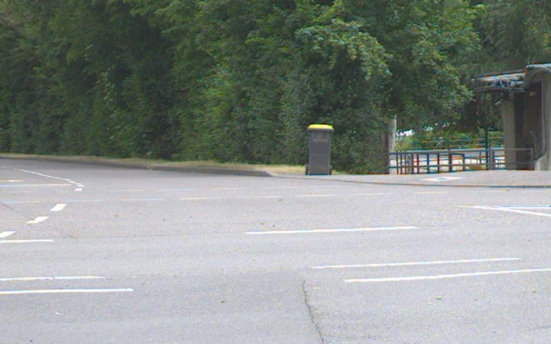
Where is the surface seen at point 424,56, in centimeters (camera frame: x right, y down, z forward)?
(312, -241, 4975)

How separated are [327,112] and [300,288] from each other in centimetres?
3265

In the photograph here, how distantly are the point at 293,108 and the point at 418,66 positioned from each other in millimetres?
3384

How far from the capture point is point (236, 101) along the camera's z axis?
62.9 meters

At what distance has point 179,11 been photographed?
220 ft

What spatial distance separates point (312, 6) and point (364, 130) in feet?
10.0

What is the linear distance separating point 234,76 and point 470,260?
4848cm

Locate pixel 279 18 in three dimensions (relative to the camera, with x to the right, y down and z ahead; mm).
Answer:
(78, -3395, 52913)

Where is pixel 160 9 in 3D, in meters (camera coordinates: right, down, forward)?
(-3.38, -4.73, 69.99)

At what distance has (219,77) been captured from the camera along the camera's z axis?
69.7 metres

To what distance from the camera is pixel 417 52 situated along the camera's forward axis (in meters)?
49.3

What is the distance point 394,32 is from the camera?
4787 centimetres

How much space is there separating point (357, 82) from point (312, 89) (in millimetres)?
1310

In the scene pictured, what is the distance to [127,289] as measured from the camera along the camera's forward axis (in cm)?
1558

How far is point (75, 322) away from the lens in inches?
545

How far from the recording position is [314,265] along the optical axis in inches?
672

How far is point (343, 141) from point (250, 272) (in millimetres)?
26958

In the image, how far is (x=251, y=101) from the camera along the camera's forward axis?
6122 centimetres
